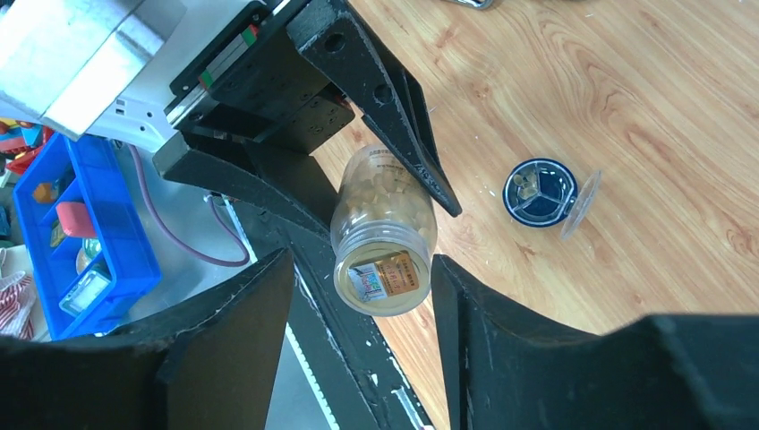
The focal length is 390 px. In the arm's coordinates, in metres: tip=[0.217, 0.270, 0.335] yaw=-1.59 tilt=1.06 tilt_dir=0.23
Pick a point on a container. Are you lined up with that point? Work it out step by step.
Container: pixel (383, 219)
Spot straight below the gripper: (360, 259)
Offset right in the picture ~ 0.006 m
Offset up in the picture ~ 0.016 m
Picture right, in the arm's axes = (cos(yaw), sin(yaw)) = (cos(-1.59), sin(-1.59)) = (-0.019, -1.000)
Picture up, in the arm's axes = (-sin(yaw), cos(yaw)) = (1.000, -0.019)
Move = offset right * picture right + offset up * picture up = 0.006 * (-0.019, -1.000) + 0.016 * (1.000, -0.019) = (0.016, -0.006) m
New position = tip + move = (0.217, 0.270) + (0.016, -0.006) = (0.233, 0.264) m
Length of the move = sqrt(0.016**2 + (-0.006)**2) = 0.017 m
Lined up (within 0.02 m)? 0.017 < 0.02, so yes
